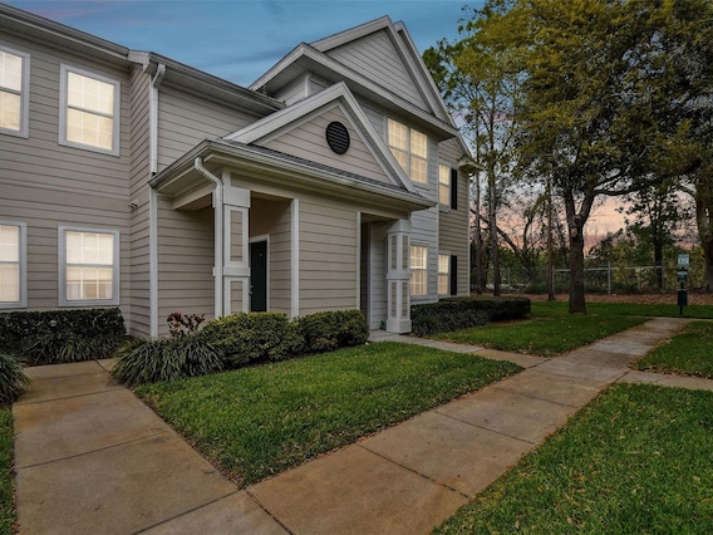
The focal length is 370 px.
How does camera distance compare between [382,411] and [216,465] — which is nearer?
[216,465]

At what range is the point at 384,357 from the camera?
6.33 metres

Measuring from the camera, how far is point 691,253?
21677 mm

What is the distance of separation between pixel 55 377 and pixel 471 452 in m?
5.85

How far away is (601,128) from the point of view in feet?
26.6

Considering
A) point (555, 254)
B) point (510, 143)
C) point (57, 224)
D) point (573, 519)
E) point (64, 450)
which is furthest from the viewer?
point (555, 254)

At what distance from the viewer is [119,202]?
8060mm

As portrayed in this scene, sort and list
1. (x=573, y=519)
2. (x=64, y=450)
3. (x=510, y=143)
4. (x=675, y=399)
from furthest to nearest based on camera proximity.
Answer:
(x=510, y=143) → (x=675, y=399) → (x=64, y=450) → (x=573, y=519)

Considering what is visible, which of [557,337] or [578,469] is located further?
[557,337]

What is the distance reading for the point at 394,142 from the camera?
1096 cm

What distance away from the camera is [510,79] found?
1092 centimetres

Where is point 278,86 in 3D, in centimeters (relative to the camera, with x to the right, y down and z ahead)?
(-202, -471, 976)

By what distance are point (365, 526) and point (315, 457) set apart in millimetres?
922

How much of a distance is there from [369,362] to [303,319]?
158cm

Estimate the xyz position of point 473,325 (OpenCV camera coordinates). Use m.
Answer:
(3.29, 1.63, 10.33)

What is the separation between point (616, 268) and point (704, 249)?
3.55 m

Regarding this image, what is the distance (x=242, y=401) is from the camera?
4.23m

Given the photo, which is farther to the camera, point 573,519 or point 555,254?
point 555,254

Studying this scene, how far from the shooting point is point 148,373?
5.14m

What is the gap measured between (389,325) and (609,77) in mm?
7349

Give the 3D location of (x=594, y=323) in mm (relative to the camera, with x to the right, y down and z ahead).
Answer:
(6725, 1578, 10332)

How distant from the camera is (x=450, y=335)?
8669 mm

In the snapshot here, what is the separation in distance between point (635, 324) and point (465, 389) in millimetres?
8611
